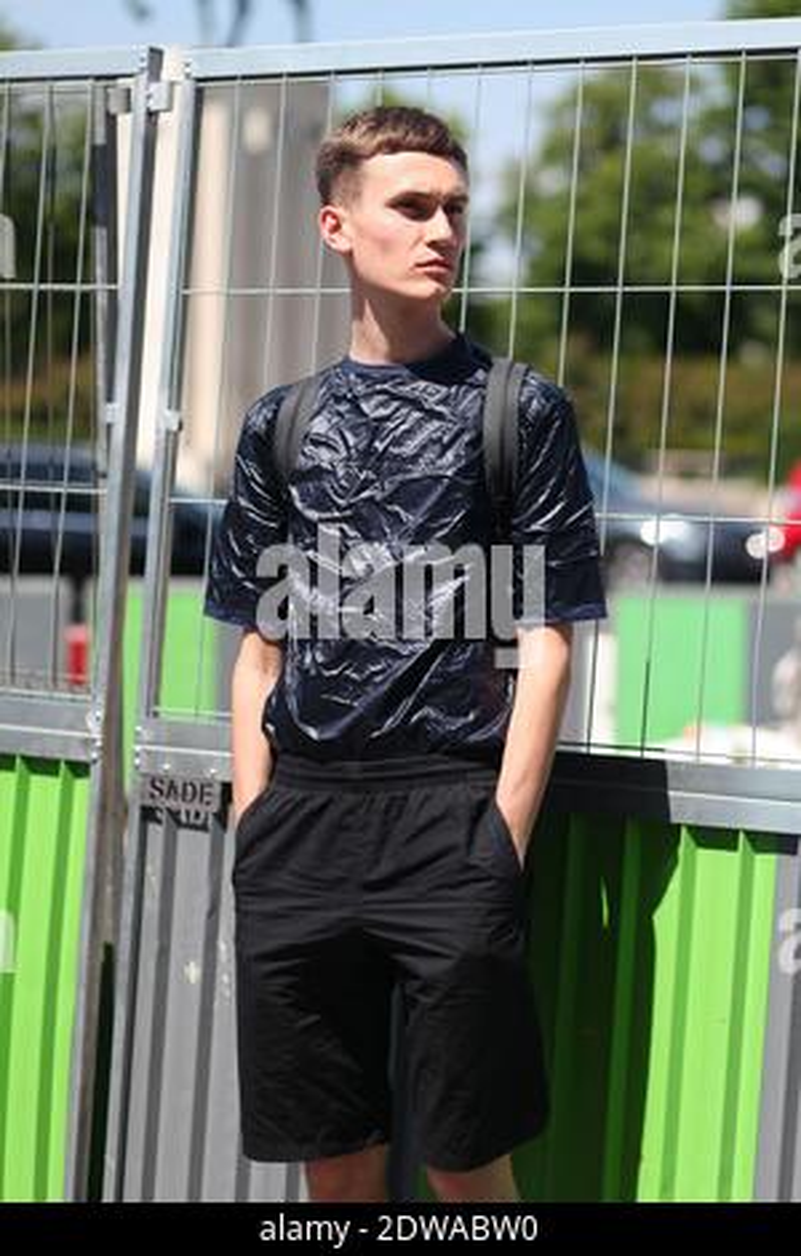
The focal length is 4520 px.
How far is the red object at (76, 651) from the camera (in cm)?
1210.9
